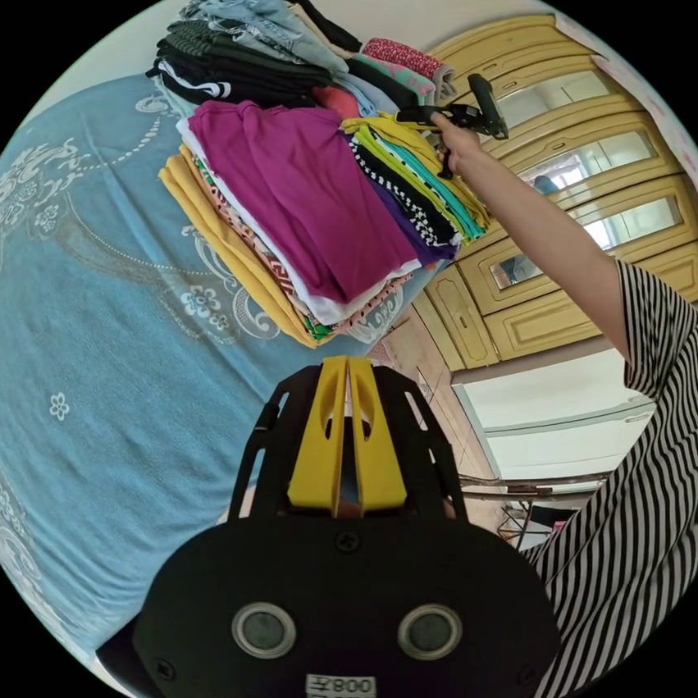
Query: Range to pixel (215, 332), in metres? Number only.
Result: 0.333
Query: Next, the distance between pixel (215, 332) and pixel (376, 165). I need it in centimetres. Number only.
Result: 67.8
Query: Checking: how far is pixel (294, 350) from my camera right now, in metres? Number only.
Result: 0.411
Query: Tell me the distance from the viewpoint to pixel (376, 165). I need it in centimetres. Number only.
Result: 59.3
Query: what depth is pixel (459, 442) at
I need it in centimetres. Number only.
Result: 209.3
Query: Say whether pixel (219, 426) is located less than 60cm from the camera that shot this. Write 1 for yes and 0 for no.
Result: 1
